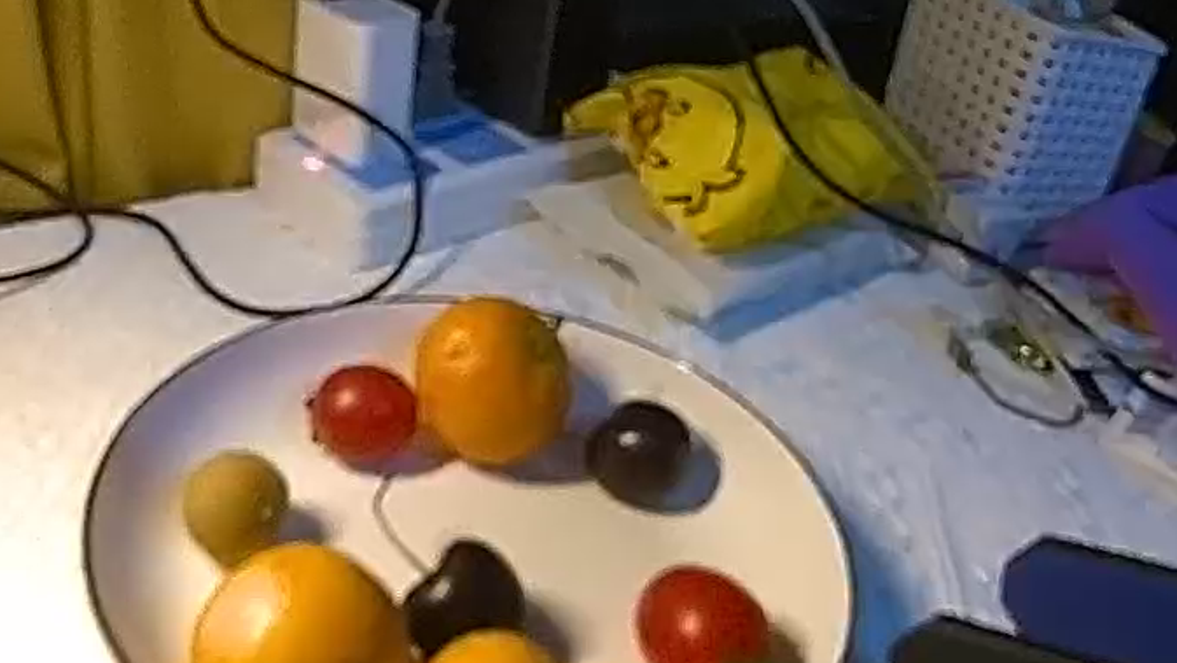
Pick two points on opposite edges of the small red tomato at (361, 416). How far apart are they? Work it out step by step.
Real size: about 2.8 cm
Edge pixels: (310, 416), (417, 416)
Apparent size = 417 - 310 = 107 px
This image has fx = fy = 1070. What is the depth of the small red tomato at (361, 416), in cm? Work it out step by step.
Distance from the camera = focal length * real size / apparent size = 1070 * 2.8 / 107 = 28.0 cm
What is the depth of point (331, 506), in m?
0.27
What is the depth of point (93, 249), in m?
0.36
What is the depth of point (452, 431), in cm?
27.6
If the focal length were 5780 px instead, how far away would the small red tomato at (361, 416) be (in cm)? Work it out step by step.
Distance from the camera = focal length * real size / apparent size = 5780 * 2.8 / 107 = 151.3 cm
